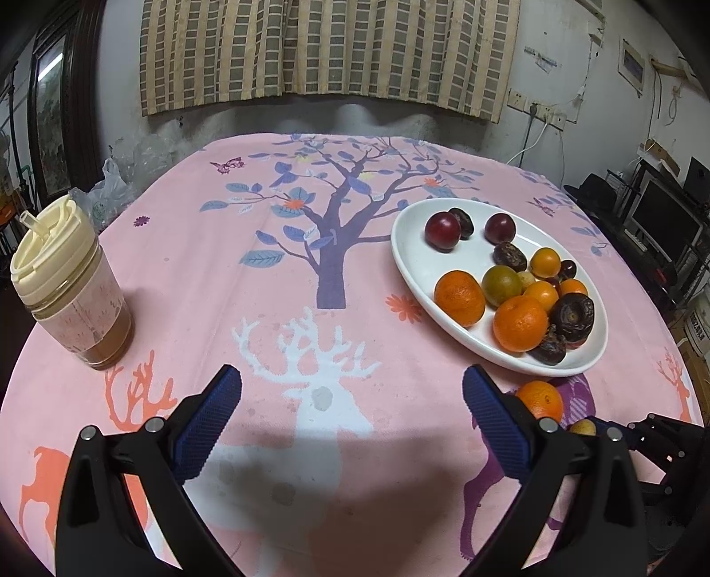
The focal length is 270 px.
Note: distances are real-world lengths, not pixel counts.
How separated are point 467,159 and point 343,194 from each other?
15.75 inches

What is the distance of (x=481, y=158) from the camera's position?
0.574 metres

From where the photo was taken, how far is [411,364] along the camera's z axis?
0.186 metres

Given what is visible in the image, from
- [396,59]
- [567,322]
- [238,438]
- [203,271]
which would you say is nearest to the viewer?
[238,438]

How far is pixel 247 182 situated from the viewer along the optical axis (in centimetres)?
36.7

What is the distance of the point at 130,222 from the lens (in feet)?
0.908

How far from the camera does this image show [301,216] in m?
0.311

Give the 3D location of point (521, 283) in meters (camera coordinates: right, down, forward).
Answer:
(0.150, -0.008, 0.208)

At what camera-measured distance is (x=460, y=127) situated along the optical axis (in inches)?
35.15

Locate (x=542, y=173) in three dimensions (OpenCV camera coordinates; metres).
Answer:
(0.911, -0.565, 0.974)

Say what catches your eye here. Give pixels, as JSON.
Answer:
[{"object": "lidded cup", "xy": [70, 289]}]

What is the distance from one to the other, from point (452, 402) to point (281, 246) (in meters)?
0.213

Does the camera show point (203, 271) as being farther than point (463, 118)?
No

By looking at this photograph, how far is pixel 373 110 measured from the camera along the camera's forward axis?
2.842 feet

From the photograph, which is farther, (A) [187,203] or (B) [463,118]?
(B) [463,118]

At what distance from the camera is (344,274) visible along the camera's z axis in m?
0.245

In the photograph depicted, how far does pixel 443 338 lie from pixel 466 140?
1.065m

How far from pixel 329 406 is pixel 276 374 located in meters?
0.042
